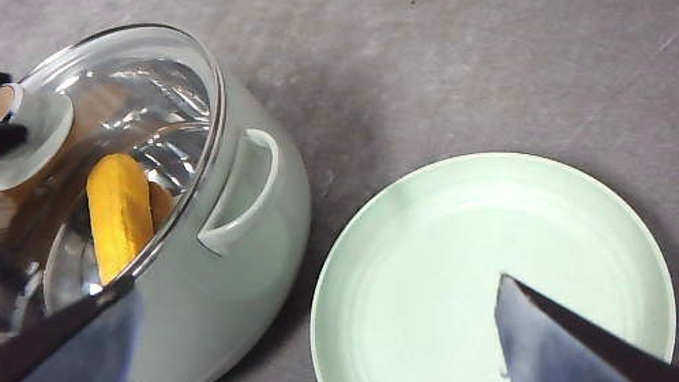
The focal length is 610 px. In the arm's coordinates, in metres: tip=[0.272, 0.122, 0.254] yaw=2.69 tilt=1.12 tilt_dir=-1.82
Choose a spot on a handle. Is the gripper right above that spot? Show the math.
Handle: pixel (218, 238)
Going straight down, the gripper lands: below the image
Offset right in the image ~ -0.108 m
Offset up in the image ~ 0.120 m
Image right, in the arm's axes = (cos(yaw), sin(yaw)) = (cos(2.69), sin(2.69)) = (-0.900, 0.436)
Image up, in the arm's axes = (-sin(yaw), cos(yaw)) = (-0.436, -0.900)
Move = offset right * image right + offset up * image up = -0.108 * (-0.900, 0.436) + 0.120 * (-0.436, -0.900) = (0.045, -0.155) m
Target = tip + move = (0.272, 0.122) + (0.045, -0.155) = (0.317, -0.033) m
Distance to move = sqrt(0.045**2 + (-0.155)**2) = 0.161 m
Lined up (within 0.02 m)? 0.161 >= 0.02, so no
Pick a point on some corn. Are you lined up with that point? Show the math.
Corn: pixel (119, 197)
Going straight down, the gripper lands: below the image
Offset right in the image ~ -0.214 m
Offset up in the image ~ 0.200 m
Image right, in the arm's axes = (cos(yaw), sin(yaw)) = (cos(2.69), sin(2.69)) = (-0.900, 0.436)
Image up, in the arm's axes = (-sin(yaw), cos(yaw)) = (-0.436, -0.900)
Move = offset right * image right + offset up * image up = -0.214 * (-0.900, 0.436) + 0.200 * (-0.436, -0.900) = (0.105, -0.273) m
Target = tip + move = (0.272, 0.122) + (0.105, -0.273) = (0.377, -0.151) m
Distance to move = sqrt(0.105**2 + (-0.273)**2) = 0.292 m
Lined up (within 0.02 m)? 0.292 >= 0.02, so no
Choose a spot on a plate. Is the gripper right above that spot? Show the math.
Plate: pixel (406, 351)
Going straight down, the gripper lands: below the image
Offset right in the image ~ -0.039 m
Offset up in the image ~ 0.092 m
Image right, in the arm's axes = (cos(yaw), sin(yaw)) = (cos(2.69), sin(2.69)) = (-0.900, 0.436)
Image up, in the arm's axes = (-sin(yaw), cos(yaw)) = (-0.436, -0.900)
Move = offset right * image right + offset up * image up = -0.039 * (-0.900, 0.436) + 0.092 * (-0.436, -0.900) = (-0.005, -0.100) m
Target = tip + move = (0.272, 0.122) + (-0.005, -0.100) = (0.267, 0.022) m
Distance to move = sqrt((-0.005)**2 + (-0.100)**2) = 0.100 m
Lined up (within 0.02 m)? 0.100 >= 0.02, so no
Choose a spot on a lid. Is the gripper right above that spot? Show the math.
Lid: pixel (3, 255)
Going straight down, the gripper lands: below the image
Offset right in the image ~ -0.314 m
Offset up in the image ~ 0.179 m
Image right, in the arm's axes = (cos(yaw), sin(yaw)) = (cos(2.69), sin(2.69)) = (-0.900, 0.436)
Image up, in the arm's axes = (-sin(yaw), cos(yaw)) = (-0.436, -0.900)
Move = offset right * image right + offset up * image up = -0.314 * (-0.900, 0.436) + 0.179 * (-0.436, -0.900) = (0.205, -0.298) m
Target = tip + move = (0.272, 0.122) + (0.205, -0.298) = (0.477, -0.176) m
Distance to move = sqrt(0.205**2 + (-0.298)**2) = 0.362 m
Lined up (within 0.02 m)? 0.362 >= 0.02, so no
